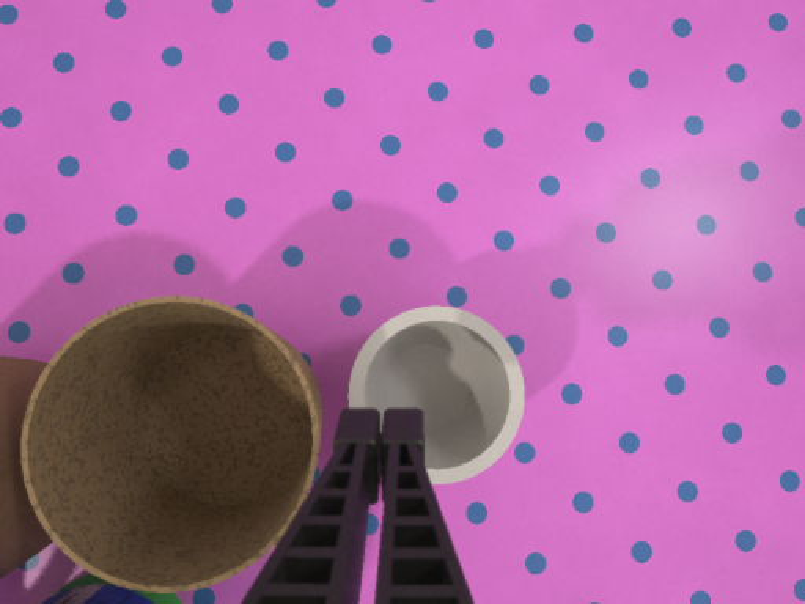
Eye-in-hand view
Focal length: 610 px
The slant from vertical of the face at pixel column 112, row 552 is 3 degrees.
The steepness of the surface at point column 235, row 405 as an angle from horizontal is 0 degrees.
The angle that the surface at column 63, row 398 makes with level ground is 87 degrees.
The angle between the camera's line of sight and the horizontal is 85 degrees.
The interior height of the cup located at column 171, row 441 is 0.070 m.
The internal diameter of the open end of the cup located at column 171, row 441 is 0.077 m.
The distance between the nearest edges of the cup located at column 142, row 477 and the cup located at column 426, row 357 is 0.009 m.
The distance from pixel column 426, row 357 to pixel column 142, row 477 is 0.113 m.
